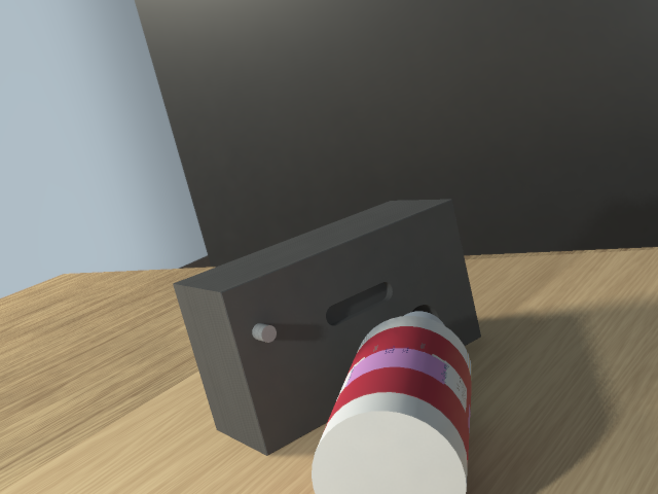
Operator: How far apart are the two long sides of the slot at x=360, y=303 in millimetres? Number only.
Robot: 11
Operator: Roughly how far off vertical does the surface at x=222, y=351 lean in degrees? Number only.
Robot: 0
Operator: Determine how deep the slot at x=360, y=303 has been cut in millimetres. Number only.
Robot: 5
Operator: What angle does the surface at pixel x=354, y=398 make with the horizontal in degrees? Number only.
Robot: 19
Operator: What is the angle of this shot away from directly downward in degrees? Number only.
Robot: 78
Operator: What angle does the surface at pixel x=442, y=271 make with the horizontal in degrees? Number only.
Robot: 90
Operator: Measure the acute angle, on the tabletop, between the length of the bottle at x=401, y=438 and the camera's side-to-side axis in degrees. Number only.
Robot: 78
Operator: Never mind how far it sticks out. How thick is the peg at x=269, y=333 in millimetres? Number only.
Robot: 8
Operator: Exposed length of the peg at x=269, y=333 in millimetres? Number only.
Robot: 9
